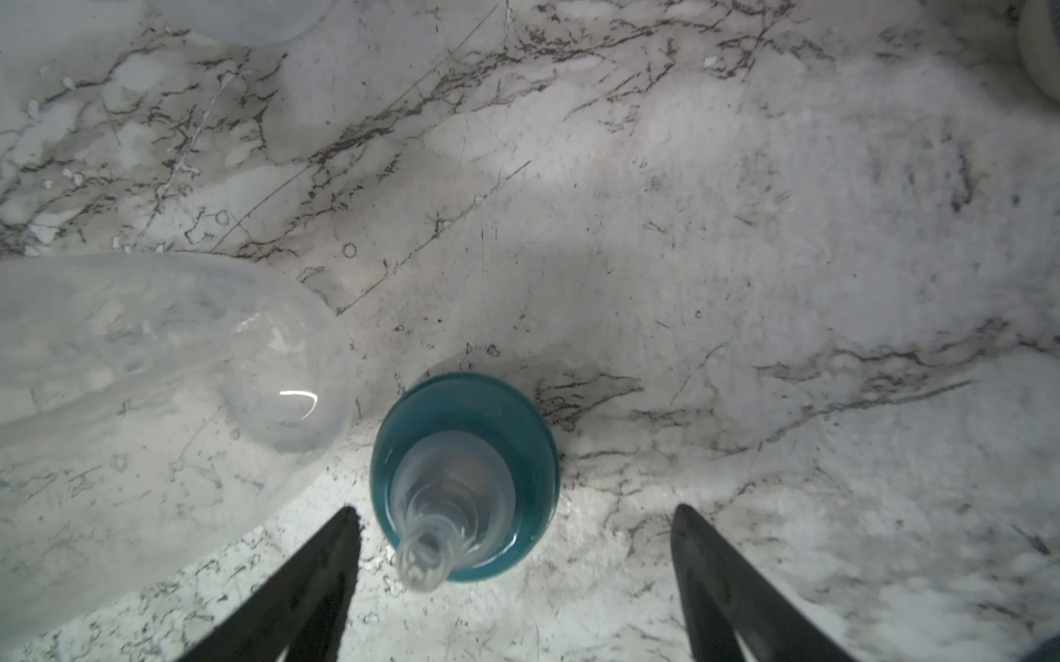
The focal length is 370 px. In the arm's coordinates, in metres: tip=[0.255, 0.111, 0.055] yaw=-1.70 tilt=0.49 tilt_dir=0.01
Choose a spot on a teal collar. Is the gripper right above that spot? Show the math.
Teal collar: pixel (464, 401)
Going straight down, the gripper lands at: (523, 498)
Offset right in the image ≈ -0.020 m
Offset up in the image ≈ 0.027 m
Image right, in the arm's axes = (cos(yaw), sin(yaw)) = (cos(-1.70), sin(-1.70)) = (-0.129, -0.992)
Image up, in the arm's axes = (-sin(yaw), cos(yaw)) = (0.992, -0.129)
Move = offset right × image right + offset up × image up = -0.020 × (-0.129, -0.992) + 0.027 × (0.992, -0.129) = (0.029, 0.016) m
Goal = tip + move = (0.255, 0.111) + (0.029, 0.016) = (0.284, 0.127) m
Length of the move = √(0.029² + 0.016²) = 0.033 m
Lined up (within 0.02 m)? 0.033 ≥ 0.02, so no
